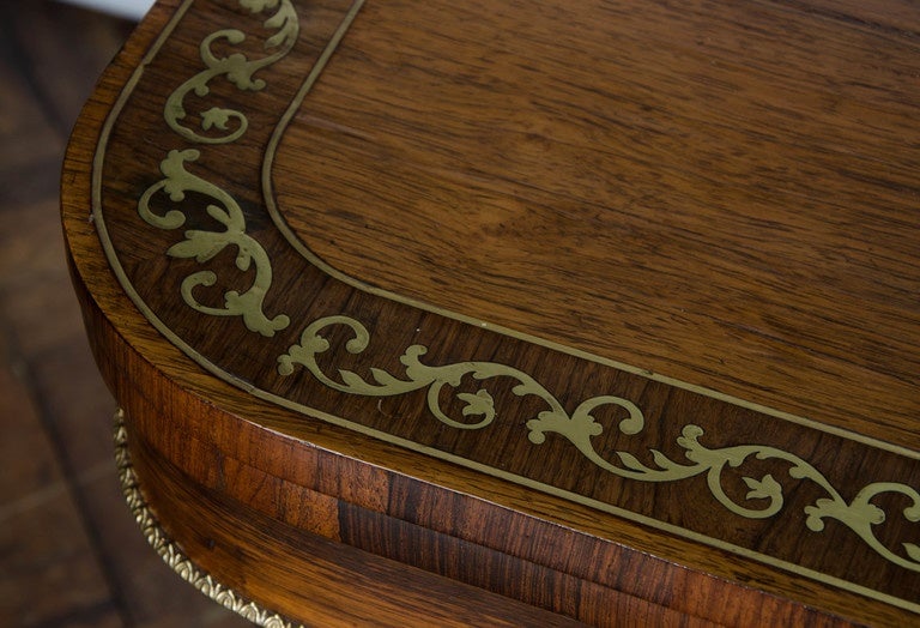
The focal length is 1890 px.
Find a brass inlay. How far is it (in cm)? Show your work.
Pixel: (212, 243)
Edge pixels: (162, 162), (270, 334)
Span in the image = sqrt((270 - 162)^2 + (334 - 162)^2) = 203 px
Physical span: about 8.0 cm
Distance = focal length * physical span / span in the image = 1890 * 8.0 / 203 = 74.5 cm
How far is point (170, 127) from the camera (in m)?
0.777
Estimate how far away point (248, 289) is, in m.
0.732
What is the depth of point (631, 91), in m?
0.801
